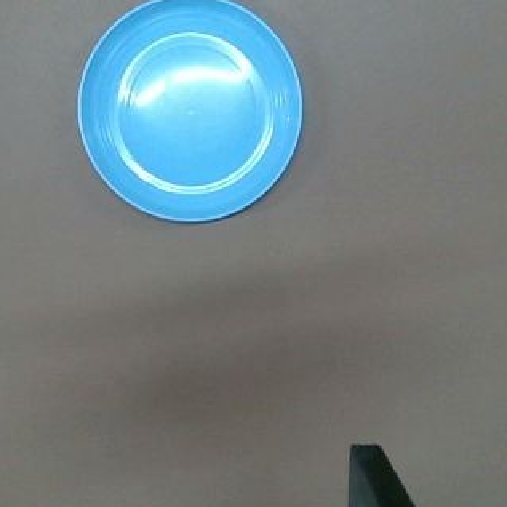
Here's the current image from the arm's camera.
From the image, the width of the blue plate is estimated at 0.196 m.
In this image, the depth of the blue plate is roughly 0.559 m.
